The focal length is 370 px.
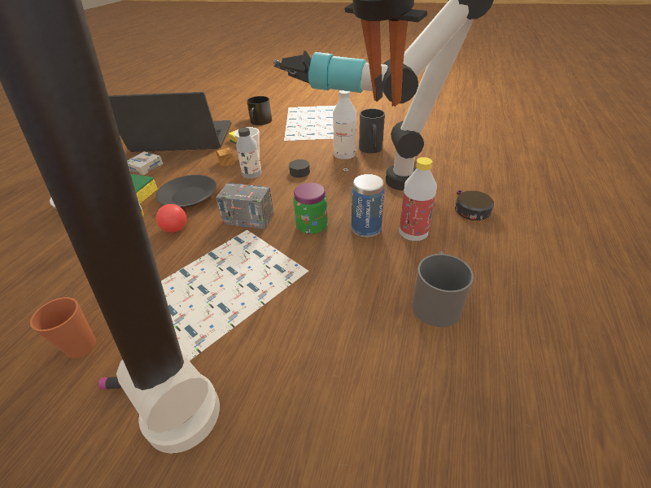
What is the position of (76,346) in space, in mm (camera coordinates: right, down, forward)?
(-414, 170, 613)

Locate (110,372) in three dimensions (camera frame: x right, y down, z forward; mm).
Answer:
(-355, 213, 608)

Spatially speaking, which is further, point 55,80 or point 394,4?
point 394,4

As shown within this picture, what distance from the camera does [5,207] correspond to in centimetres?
99.1

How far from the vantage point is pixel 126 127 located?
1.142 meters

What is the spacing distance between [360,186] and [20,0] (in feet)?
1.990

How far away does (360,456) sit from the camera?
0.499m

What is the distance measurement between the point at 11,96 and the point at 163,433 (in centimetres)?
43.4

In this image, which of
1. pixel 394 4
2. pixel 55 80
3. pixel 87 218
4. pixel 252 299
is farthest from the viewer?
pixel 252 299

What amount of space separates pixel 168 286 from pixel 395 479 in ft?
1.765

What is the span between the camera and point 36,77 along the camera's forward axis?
0.781 feet

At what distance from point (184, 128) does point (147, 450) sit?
0.928 m

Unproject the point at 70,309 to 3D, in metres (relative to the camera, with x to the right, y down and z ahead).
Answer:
(-0.434, 0.111, 0.627)

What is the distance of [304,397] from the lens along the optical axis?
1.853ft

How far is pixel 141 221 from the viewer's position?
0.346 metres

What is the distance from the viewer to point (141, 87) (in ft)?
5.646

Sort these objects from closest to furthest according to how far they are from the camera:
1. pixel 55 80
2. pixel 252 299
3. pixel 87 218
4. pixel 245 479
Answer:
pixel 55 80
pixel 87 218
pixel 245 479
pixel 252 299

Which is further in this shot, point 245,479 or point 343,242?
point 343,242

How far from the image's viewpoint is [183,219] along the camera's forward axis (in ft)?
2.832

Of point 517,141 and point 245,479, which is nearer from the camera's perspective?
point 245,479

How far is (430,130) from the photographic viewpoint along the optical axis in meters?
1.262

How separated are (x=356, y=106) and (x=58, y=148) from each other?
131.0 centimetres

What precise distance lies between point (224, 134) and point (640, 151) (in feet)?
4.284
